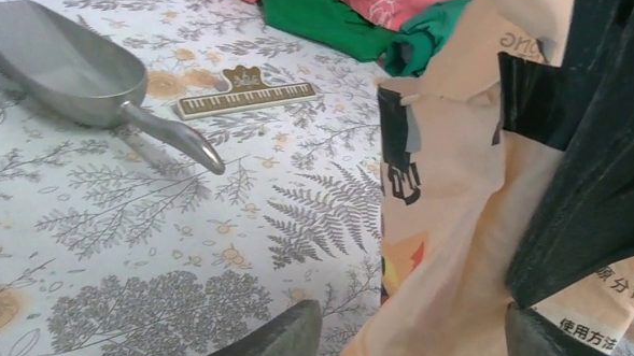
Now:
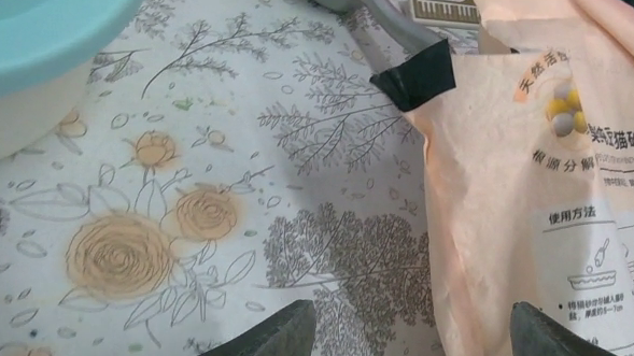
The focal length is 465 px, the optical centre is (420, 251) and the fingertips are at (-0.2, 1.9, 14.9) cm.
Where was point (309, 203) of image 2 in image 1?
[92, 280]
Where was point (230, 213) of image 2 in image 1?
[11, 305]
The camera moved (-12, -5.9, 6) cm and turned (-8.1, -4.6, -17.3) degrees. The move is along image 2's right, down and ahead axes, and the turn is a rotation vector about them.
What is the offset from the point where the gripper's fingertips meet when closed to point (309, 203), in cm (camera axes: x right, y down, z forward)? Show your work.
In image 1: (92, 280)
Lens distortion: small
With the camera's turn undone = (92, 280) rotated by (8.1, 4.6, 17.3) degrees = (156, 125)
Parallax in x = 156 - 309 = -153 px
Pixels from centre = 156 - 420 = -264 px
Depth = (focal length * move right - pixels from centre * move ahead) / parallax = (465 * (-12) - (-264) * 6) / (-153) = (-5580 - (-1584)) / (-153) = -3996 / (-153) = 26.1 cm
Right of the camera = (x - centre x) * depth / focal length = (309 - 420) * 26.1 / 465 = -6.2 cm
Down from the camera = (y - centre y) * depth / focal length = (203 - 251) * 26.1 / 465 = -2.7 cm
From the fingertips = (right, down, depth) - fingertips = (-6.2, -2.7, 26.1) - (-0.2, 1.9, 14.9) = (-6.0, -4.6, 11.2) cm
If I closed now, would that point be between the fingertips? no
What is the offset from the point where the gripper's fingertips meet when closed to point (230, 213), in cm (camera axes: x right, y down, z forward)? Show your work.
In image 1: (11, 305)
Lens distortion: small
With the camera's turn undone = (11, 305) rotated by (8.1, 4.6, 17.3) degrees = (80, 127)
Parallax in x = 80 - 230 = -150 px
Pixels from centre = 80 - 420 = -340 px
Depth = (focal length * move right - pixels from centre * move ahead) / parallax = (465 * (-12) - (-340) * 6) / (-150) = (-5580 - (-2040)) / (-150) = -3540 / (-150) = 23.6 cm
Right of the camera = (x - centre x) * depth / focal length = (230 - 420) * 23.6 / 465 = -9.6 cm
Down from the camera = (y - centre y) * depth / focal length = (213 - 251) * 23.6 / 465 = -1.9 cm
From the fingertips = (right, down, depth) - fingertips = (-9.6, -1.9, 23.6) - (-0.2, 1.9, 14.9) = (-9.4, -3.8, 8.7) cm
If I closed now, would that point be between the fingertips? no
